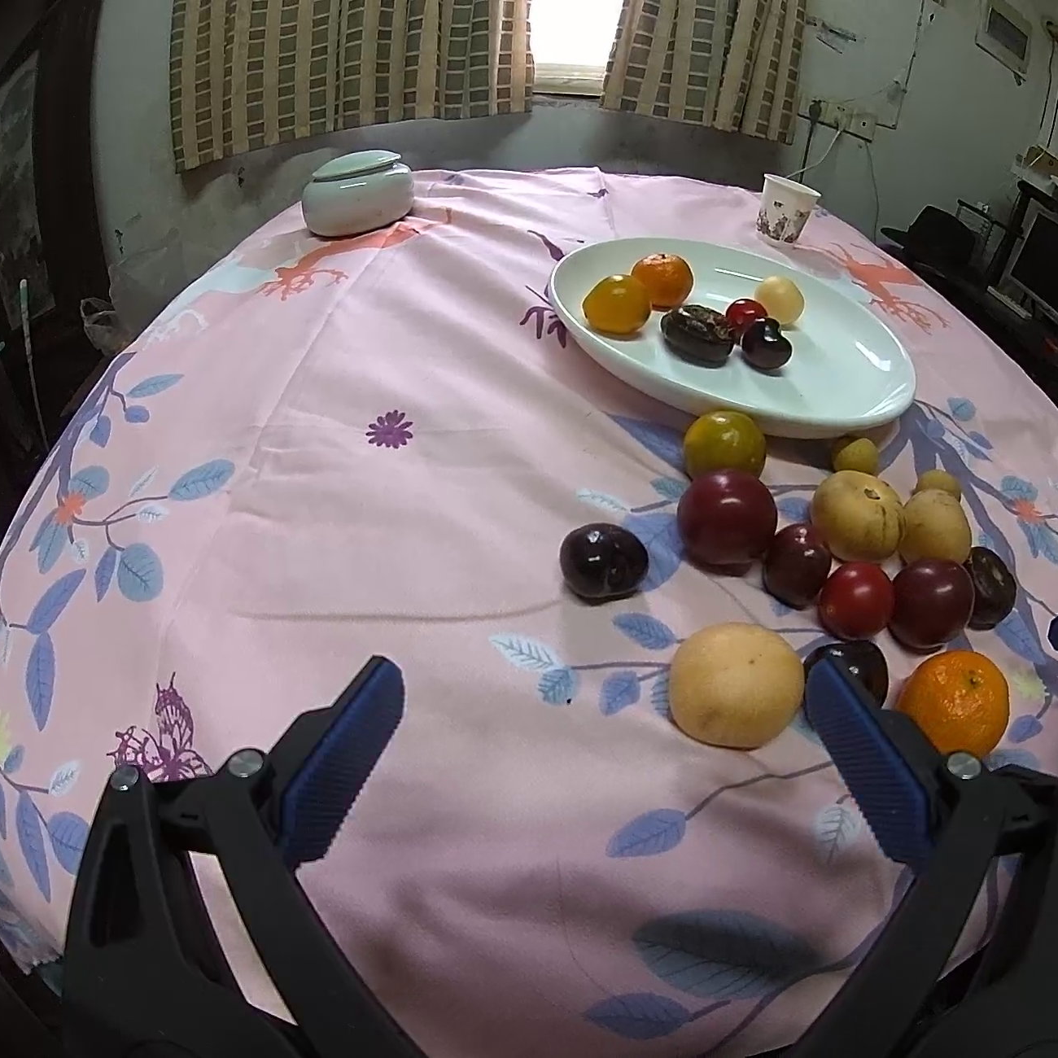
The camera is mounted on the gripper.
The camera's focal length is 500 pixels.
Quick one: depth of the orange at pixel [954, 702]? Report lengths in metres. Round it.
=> Approximately 0.13 m
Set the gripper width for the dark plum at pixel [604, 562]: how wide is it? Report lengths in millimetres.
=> Approximately 33 mm
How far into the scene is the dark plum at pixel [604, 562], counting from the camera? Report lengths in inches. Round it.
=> Approximately 7 in
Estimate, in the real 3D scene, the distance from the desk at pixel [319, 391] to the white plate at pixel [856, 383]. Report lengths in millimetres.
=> Approximately 348 mm
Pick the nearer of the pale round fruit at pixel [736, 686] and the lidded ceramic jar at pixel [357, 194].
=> The pale round fruit
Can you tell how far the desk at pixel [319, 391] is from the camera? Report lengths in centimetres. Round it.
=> Approximately 25 cm
